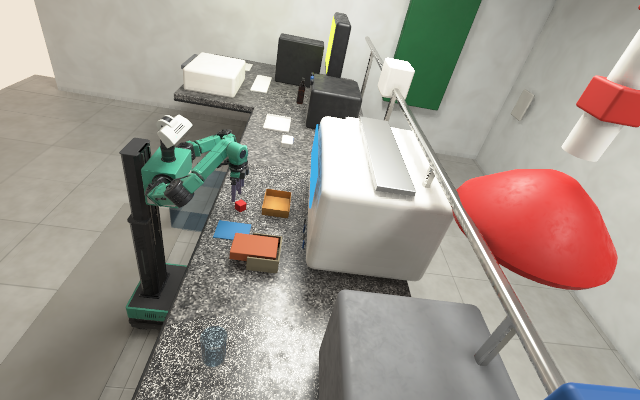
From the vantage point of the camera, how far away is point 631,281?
2.801 meters

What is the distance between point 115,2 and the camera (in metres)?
4.129

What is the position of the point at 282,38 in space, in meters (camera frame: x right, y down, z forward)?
(-0.401, -1.729, 3.658)

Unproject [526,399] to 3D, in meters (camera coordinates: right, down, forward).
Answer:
(1.418, 1.370, 2.346)

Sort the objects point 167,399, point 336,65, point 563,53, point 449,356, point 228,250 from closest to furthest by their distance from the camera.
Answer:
point 449,356 → point 167,399 → point 228,250 → point 336,65 → point 563,53

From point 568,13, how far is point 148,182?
4.769 metres

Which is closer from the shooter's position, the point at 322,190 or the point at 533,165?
the point at 322,190

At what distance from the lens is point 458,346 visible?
105.7 centimetres

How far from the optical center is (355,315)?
1081 millimetres

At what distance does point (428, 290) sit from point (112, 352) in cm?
240.0

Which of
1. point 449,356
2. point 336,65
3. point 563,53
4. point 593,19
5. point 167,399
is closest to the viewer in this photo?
point 449,356

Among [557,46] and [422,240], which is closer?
[422,240]

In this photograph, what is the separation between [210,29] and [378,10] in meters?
2.107

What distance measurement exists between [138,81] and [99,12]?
86.4 cm

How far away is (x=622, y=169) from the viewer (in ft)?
9.882

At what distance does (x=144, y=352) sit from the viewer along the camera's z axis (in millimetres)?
2140

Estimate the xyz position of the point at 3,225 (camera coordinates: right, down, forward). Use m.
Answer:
(-2.527, 0.204, 2.728)

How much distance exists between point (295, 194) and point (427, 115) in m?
3.461

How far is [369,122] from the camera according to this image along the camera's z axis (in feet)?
6.630

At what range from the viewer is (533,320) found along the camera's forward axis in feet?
9.621

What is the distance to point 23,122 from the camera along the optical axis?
12.973 ft

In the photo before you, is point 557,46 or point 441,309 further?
point 557,46

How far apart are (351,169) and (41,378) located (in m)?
2.079
